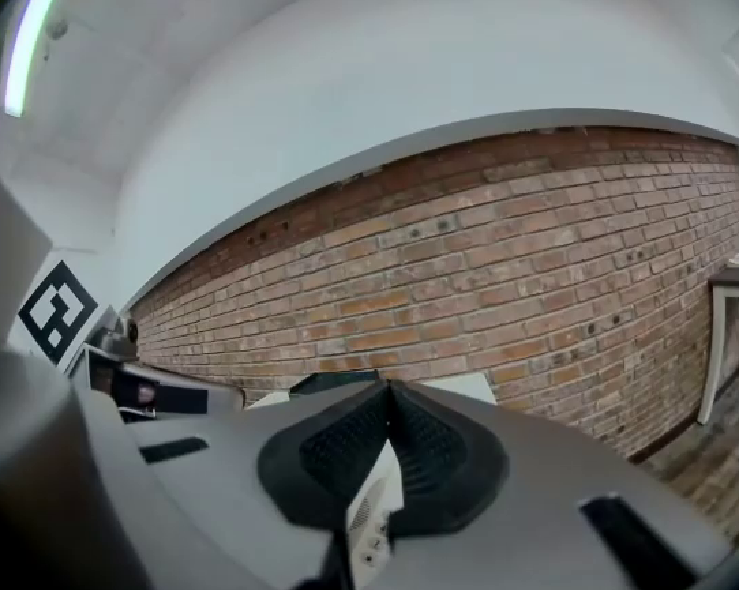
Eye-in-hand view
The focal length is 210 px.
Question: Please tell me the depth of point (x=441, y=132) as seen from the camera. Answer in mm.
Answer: 435 millimeters

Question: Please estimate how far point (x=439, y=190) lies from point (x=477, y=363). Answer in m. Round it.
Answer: 0.53 meters

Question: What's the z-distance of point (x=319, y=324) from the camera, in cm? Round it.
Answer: 71 centimeters

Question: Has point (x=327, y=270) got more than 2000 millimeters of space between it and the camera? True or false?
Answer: false

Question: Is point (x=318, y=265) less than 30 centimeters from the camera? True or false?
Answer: false

